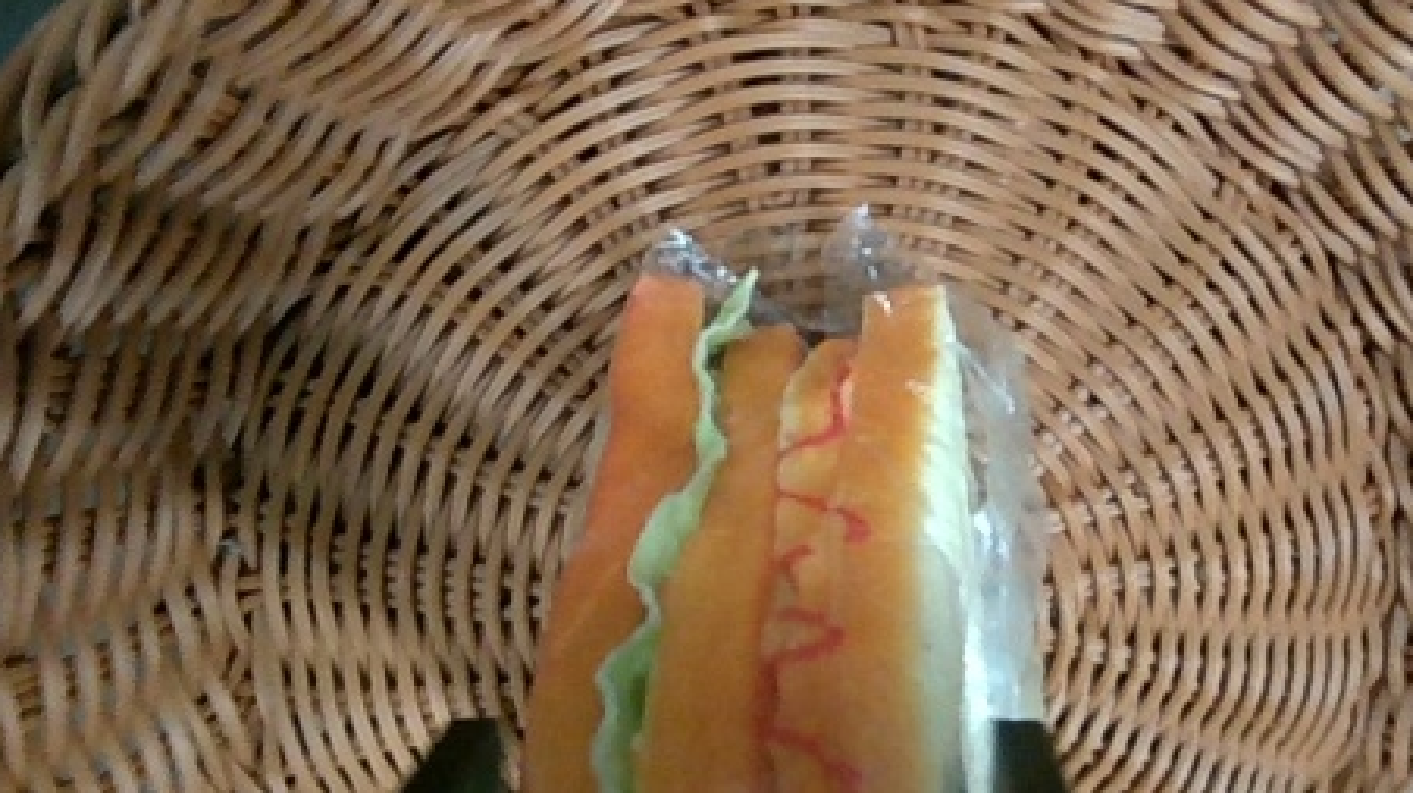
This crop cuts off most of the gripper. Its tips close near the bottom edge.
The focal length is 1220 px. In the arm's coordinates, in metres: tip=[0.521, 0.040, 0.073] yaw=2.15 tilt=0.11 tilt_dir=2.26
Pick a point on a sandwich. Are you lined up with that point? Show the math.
Sandwich: at (775, 716)
Spot straight below the gripper: (755, 775)
Gap right in the picture ~ 0.001 m
Gap up in the picture ~ 0.024 m
Picture right, in the arm's axes = (cos(yaw), sin(yaw)) = (cos(2.15), sin(2.15)) = (-0.547, 0.837)
Picture up, in the arm's axes = (-sin(yaw), cos(yaw)) = (-0.837, -0.547)
Move = gap right * picture right + gap up * picture up = 0.001 * (-0.547, 0.837) + 0.024 * (-0.837, -0.547) = (-0.021, -0.012) m
New position = tip + move = (0.521, 0.040) + (-0.021, -0.012) = (0.500, 0.028) m
Length of the move = sqrt((-0.021)**2 + (-0.012)**2) = 0.024 m
Lined up (within 0.02 m)? 0.024 >= 0.02, so no
